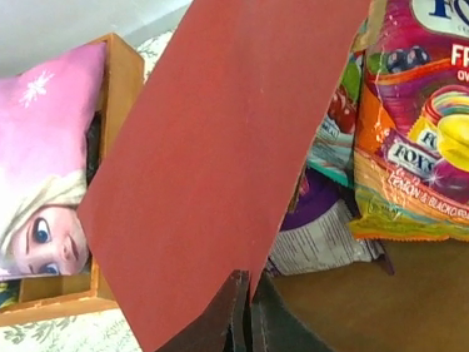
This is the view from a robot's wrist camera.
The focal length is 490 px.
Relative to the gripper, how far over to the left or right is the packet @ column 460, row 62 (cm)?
Estimate: 11.4 cm to the right.
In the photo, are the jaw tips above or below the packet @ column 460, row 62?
The jaw tips appear below the packet @ column 460, row 62 in the photo.
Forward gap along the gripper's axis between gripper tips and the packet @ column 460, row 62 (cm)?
Still 15.4 cm.
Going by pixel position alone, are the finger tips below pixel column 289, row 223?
Yes.
